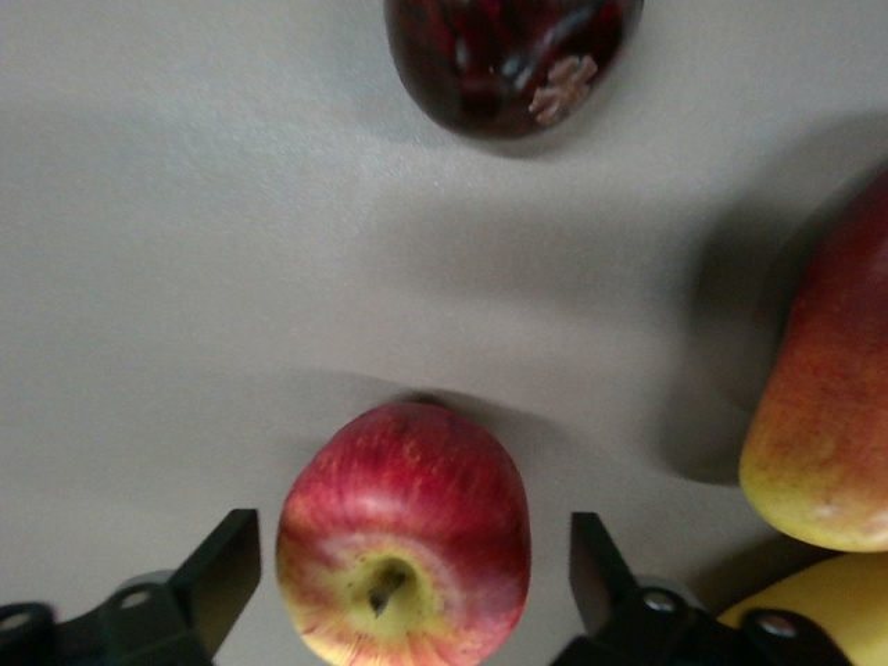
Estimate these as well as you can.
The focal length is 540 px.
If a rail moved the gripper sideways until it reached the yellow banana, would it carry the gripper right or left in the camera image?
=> right
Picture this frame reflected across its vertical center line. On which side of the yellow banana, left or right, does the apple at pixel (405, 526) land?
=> right
